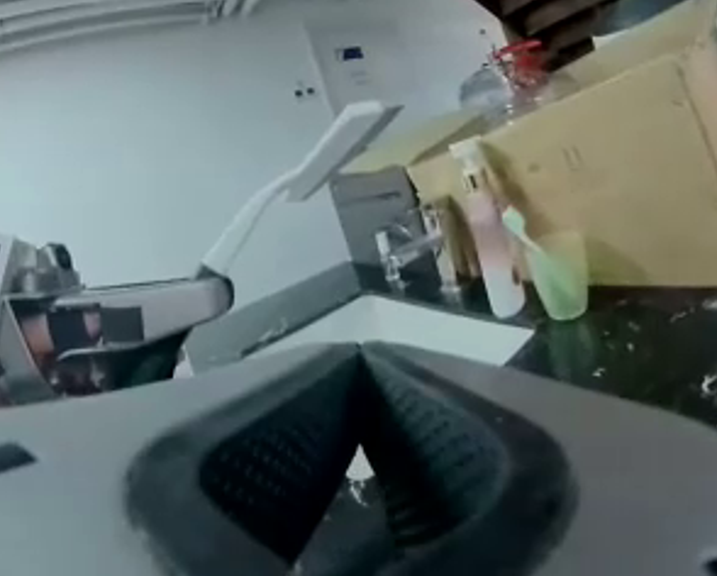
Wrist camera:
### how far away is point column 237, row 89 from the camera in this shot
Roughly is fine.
8 ft.

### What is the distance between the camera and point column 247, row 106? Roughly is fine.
About 8 ft from the camera.

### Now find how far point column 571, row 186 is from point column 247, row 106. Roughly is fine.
The distance is about 8 ft.

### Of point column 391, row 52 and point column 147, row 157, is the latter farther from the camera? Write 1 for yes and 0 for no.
0

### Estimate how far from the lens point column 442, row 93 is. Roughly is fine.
That's 11 ft.

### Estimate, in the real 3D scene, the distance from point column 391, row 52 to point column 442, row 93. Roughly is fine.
Around 2 ft, point to point.

